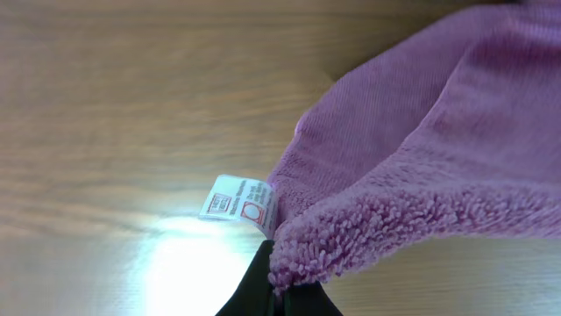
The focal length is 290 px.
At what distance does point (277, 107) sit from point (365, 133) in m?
0.081

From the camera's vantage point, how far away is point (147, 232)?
0.274m

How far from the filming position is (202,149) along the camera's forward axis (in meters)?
0.262

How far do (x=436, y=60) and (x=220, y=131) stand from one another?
7.78 inches

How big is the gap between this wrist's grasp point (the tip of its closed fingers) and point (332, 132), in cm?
17.4

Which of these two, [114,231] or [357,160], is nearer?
[357,160]

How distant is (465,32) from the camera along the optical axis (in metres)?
0.235

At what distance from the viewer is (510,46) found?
230mm

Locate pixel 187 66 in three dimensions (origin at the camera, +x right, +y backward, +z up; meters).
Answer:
(-0.082, -0.255, 0.081)

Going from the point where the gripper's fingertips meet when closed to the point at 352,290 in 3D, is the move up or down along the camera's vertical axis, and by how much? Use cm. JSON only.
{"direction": "down", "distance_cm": 9.1}

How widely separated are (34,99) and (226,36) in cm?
19.4

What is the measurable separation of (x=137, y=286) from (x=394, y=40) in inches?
13.12

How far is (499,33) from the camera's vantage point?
0.230 meters

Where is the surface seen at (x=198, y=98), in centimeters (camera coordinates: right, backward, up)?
(-7.2, -25.8, 5.2)

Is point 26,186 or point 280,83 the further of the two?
point 26,186

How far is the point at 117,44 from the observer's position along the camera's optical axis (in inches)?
10.12

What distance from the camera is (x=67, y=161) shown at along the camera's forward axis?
0.891 ft

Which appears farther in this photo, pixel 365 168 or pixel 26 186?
pixel 26 186

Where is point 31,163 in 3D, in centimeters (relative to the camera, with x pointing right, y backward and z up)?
(-24.0, -27.4, -0.7)

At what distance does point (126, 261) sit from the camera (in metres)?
0.278

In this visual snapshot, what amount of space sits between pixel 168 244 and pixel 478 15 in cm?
34.0

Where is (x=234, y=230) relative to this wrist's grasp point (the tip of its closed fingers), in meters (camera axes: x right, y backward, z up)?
(-0.041, -0.173, -0.035)

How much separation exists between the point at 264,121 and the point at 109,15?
17.0 centimetres

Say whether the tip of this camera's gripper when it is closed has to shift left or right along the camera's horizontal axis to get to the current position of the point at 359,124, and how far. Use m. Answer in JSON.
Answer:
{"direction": "right", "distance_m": 0.072}

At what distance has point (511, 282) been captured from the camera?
25.5 cm
